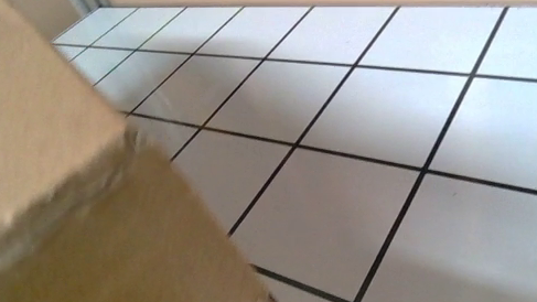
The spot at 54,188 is 170 mm above the countertop.
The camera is 204 mm above the countertop.
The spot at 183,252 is 144 mm above the countertop.
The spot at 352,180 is 0 mm above the countertop.
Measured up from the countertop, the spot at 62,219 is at 165 mm.
